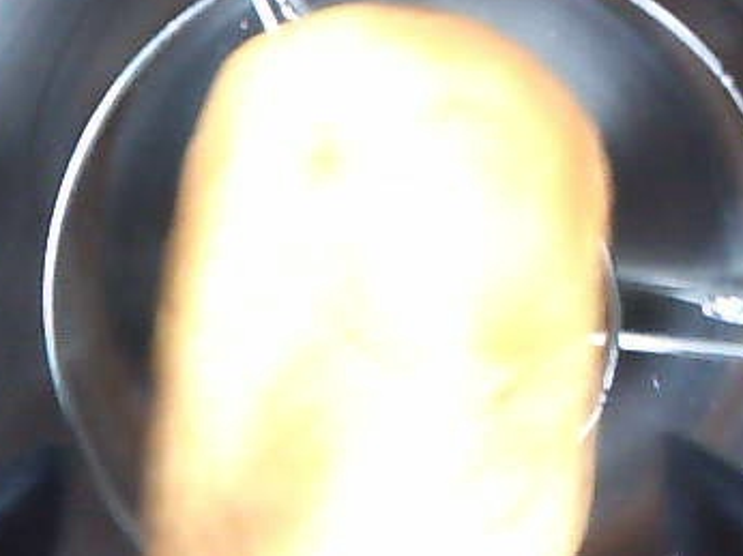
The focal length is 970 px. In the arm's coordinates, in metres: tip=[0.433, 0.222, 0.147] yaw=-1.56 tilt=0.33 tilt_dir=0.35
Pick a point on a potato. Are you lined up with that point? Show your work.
Potato: pixel (379, 374)
Where the gripper would land: (370, 472)
Gap right in the picture ≈ 0.002 m
Gap up in the picture ≈ 0.017 m
Picture right, in the arm's axes = (cos(yaw), sin(yaw)) = (cos(-1.56), sin(-1.56)) = (0.011, -1.000)
Picture up, in the arm's axes = (-sin(yaw), cos(yaw)) = (1.000, 0.011)
Move = gap right * picture right + gap up * picture up = 0.002 * (0.011, -1.000) + 0.017 * (1.000, 0.011) = (0.017, -0.002) m
Target = tip + move = (0.433, 0.222) + (0.017, -0.002) = (0.450, 0.220) m
Length of the move = sqrt(0.017^2 + (-0.002)^2) = 0.017 m
Lined up (within 0.02 m)? 0.017 < 0.02, so yes
